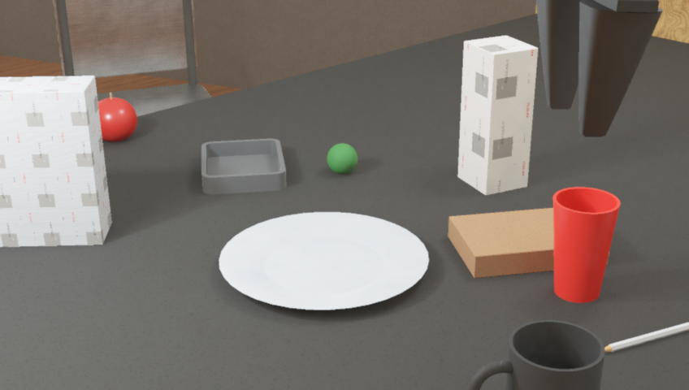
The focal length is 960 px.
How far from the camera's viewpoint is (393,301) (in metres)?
1.021

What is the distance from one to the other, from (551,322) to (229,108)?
0.912 meters

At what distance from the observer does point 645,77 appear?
1761 mm

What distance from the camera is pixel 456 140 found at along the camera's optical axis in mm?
1468

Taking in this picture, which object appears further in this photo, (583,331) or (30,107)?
(30,107)

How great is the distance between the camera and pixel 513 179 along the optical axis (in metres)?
1.284

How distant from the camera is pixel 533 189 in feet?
4.240

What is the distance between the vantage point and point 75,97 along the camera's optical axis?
1.073 m

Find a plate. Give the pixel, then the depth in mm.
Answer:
[323,261], 1098 mm

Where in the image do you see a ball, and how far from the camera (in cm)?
[342,158], 132.0 cm

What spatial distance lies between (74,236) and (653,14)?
2.808ft

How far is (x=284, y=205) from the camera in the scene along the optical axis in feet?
4.104

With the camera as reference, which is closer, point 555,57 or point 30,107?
point 555,57

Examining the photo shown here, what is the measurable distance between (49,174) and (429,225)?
0.460m

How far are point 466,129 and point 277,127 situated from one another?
0.361 metres

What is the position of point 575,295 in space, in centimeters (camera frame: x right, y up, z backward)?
(24.5, -10.6, -101.3)

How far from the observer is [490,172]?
1263 millimetres

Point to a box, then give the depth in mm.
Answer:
[504,241], 1088 mm

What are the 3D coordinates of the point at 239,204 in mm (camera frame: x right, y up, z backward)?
(-138, -12, -1254)
